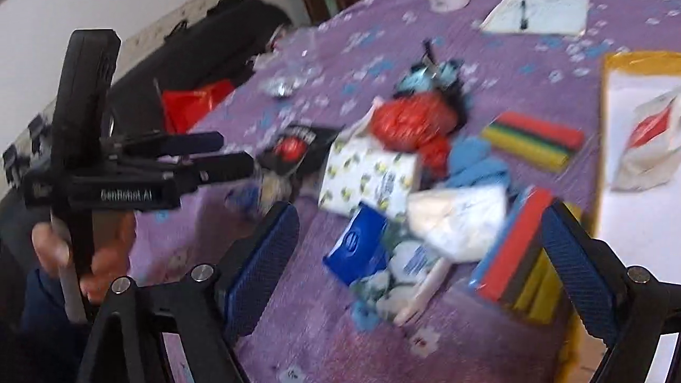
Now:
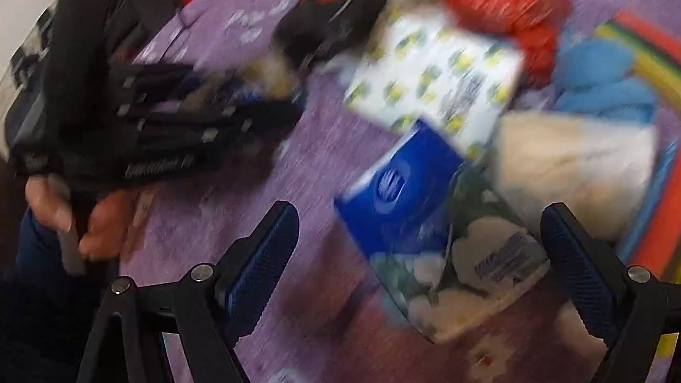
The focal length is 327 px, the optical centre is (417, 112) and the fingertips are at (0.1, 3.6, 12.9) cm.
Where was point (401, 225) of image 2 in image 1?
[361, 261]
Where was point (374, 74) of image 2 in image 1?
[333, 185]
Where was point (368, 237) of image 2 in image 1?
[345, 273]
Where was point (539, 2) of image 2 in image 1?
[429, 125]
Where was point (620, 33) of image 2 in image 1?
[500, 128]
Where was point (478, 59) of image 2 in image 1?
[390, 164]
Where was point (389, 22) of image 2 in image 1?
[336, 152]
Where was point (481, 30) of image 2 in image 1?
[396, 149]
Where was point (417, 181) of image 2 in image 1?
[366, 233]
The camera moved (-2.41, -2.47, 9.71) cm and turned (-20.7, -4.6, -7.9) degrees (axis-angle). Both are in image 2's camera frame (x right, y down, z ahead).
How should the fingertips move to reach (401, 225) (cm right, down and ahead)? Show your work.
In image 1: (361, 261)
Lens distortion: too large to triangulate
Depth ≈ 11.2 cm
Right of the camera = (x - centre x) · depth / focal length = (401 - 417) · 11.2 / 327 = -0.5 cm
Down from the camera = (y - centre y) · depth / focal length = (225 - 112) · 11.2 / 327 = 3.9 cm
Offset = (right, down, depth) - fingertips = (-0.5, 3.9, 11.2) - (0.1, 3.6, 12.9) = (-0.6, 0.3, -1.7) cm
Between the fingers? yes
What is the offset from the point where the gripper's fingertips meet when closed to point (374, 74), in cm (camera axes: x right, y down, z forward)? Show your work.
In image 1: (333, 185)
Lens distortion: too large to triangulate
Depth ≈ 15.0 cm
Right of the camera = (x - centre x) · depth / focal length = (374 - 417) · 15.0 / 327 = -2.0 cm
Down from the camera = (y - centre y) · depth / focal length = (74 - 112) · 15.0 / 327 = -1.7 cm
Offset = (right, down, depth) - fingertips = (-2.0, -1.7, 15.0) - (0.1, 3.6, 12.9) = (-2.1, -5.3, 2.1) cm
Between the fingers? no
